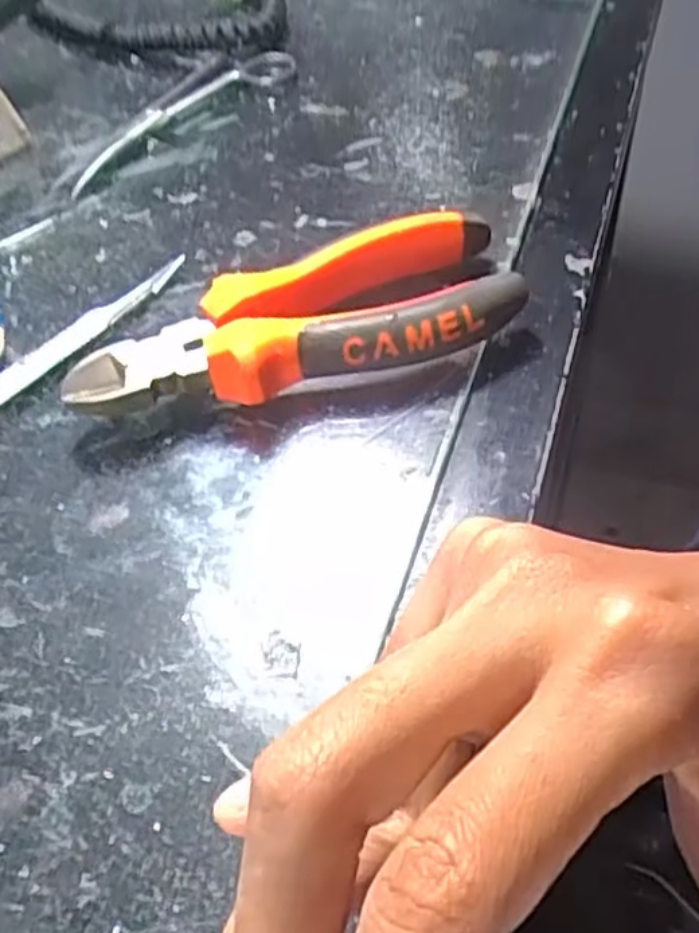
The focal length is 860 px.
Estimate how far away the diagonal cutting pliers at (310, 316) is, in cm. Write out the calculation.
Edge pixels: (77, 409), (514, 271)
True size parallel to the image plane: about 15.6 cm
Size in the image = sqrt((514 - 77)^2 + (409 - 271)^2) = 458 px
Depth = focal length * true size / size in the image = 860 * 15.6 / 458 = 29.3 cm
